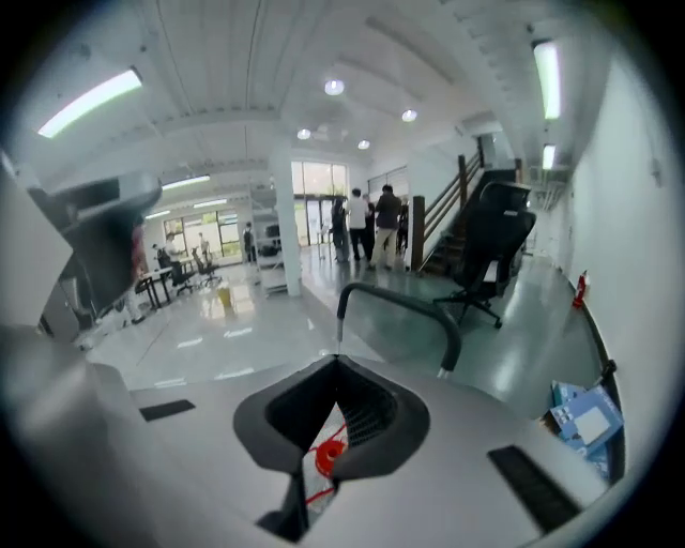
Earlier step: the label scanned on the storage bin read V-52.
Input: Estimate the distance between the camera and the point at (355, 231). Roughly is fine. Don't use digits.
Output: three hundred thirty-four centimetres
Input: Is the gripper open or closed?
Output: The black jaws look partly open, with a gap between them.
Input: how much farther is the point at (263, 304) compared to the point at (406, 287)
Roughly is fine. Don't use digits.
Output: thirty-six centimetres
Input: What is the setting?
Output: A bright, office-like indoor space
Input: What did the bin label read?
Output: The bin label read V-52.
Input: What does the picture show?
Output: A fisheye view of a bright white indoor space, with a black gripper-like part in front, an office chair, a staircase and several people standing in the background.
